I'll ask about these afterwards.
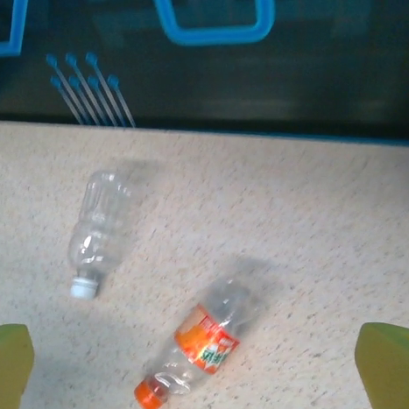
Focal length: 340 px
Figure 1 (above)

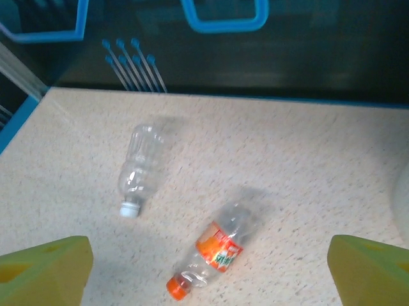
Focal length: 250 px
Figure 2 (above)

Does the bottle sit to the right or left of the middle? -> left
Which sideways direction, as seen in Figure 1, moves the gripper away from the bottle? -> right
